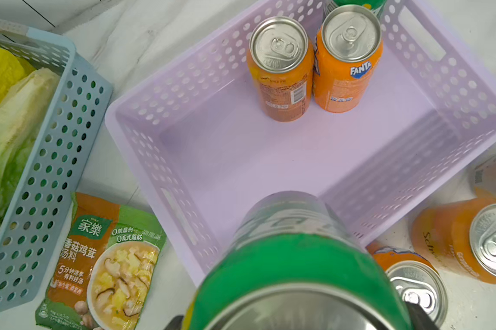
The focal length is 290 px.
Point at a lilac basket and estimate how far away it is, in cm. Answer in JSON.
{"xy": [253, 152], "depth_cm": 35.9}
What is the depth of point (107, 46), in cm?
39.6
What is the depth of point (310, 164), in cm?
35.3
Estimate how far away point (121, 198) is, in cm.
36.3
